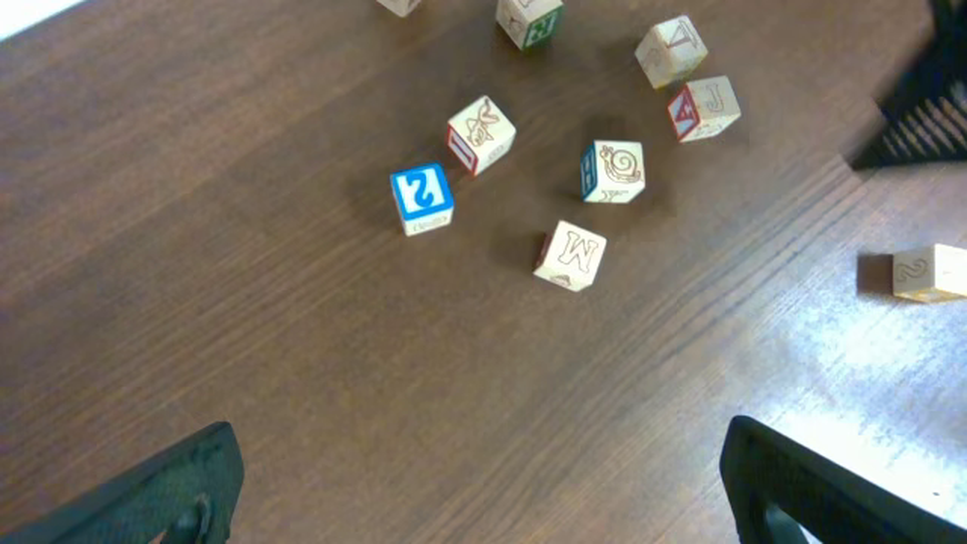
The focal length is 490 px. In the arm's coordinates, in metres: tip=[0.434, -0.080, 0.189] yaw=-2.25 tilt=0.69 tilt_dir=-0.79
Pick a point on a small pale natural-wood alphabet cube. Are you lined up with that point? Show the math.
Small pale natural-wood alphabet cube: at (931, 266)
Going straight down, the gripper lands at: (451, 407)
Gap right in the picture ≈ 0.306 m
Gap up in the picture ≈ 0.089 m
Picture right, in the arm's axes = (cos(yaw), sin(yaw)) = (cos(-2.25), sin(-2.25)) = (-0.628, -0.778)
Picture up, in the arm's axes = (-sin(yaw), cos(yaw)) = (0.778, -0.628)
Move = gap right × picture right + gap up × picture up = 0.306 × (-0.628, -0.778) + 0.089 × (0.778, -0.628) = (-0.123, -0.294) m
Goal = tip + move = (0.434, -0.080) + (-0.123, -0.294) = (0.311, -0.374) m
Length of the move = √((-0.123)² + (-0.294)²) = 0.319 m
Lined up (within 0.02 m)? 0.319 ≥ 0.02, so no
